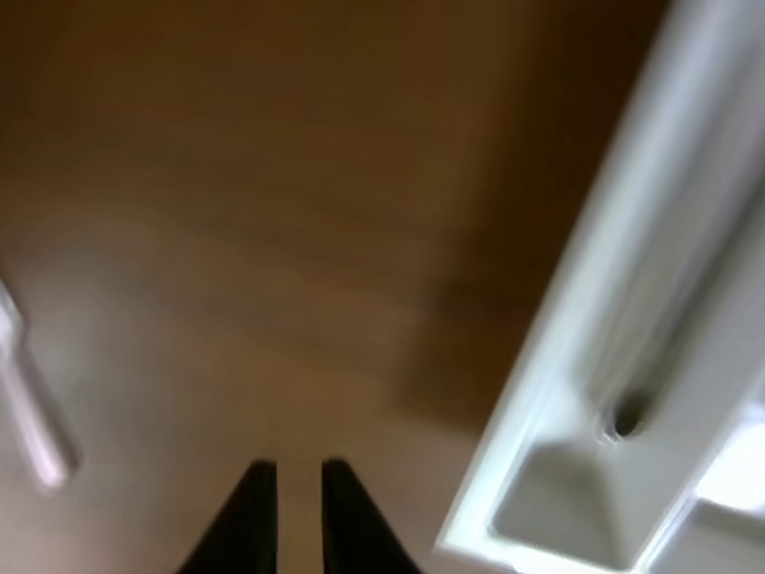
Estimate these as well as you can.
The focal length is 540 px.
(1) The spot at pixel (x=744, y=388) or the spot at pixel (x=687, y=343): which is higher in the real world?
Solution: spot at pixel (x=744, y=388)
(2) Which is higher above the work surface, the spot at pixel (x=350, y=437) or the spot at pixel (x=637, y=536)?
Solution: spot at pixel (x=637, y=536)
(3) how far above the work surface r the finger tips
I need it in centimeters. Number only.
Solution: 18.7
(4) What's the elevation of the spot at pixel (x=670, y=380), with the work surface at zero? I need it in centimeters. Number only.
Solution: 1.9
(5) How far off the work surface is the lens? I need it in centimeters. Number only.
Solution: 26.5
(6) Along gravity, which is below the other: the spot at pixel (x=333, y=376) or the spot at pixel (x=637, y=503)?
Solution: spot at pixel (x=333, y=376)
